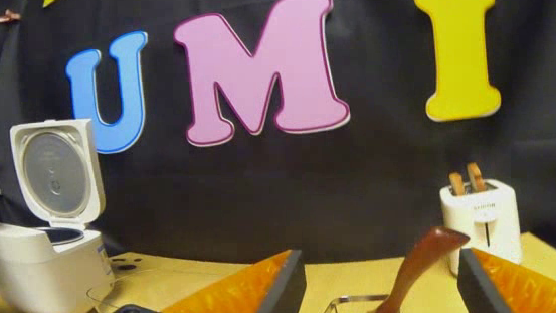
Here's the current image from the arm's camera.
Distance of the surface at (x=312, y=193) from camera < 1300 mm? Yes.
What is the depth value of the surface at (x=369, y=150)? I need it in millimeters. 590 mm.
what is distance of the surface at (x=162, y=299) to the camera
I need it in millimeters. 562 mm.
Check the photo: how much farther is the surface at (x=386, y=184) than the surface at (x=233, y=283)? I need it in millimeters. 474 mm.
Quick one: depth of the surface at (x=266, y=224)? I need it in millimeters. 694 mm.
distance the surface at (x=266, y=224) and the surface at (x=412, y=138)
I need it in millimeters. 372 mm.
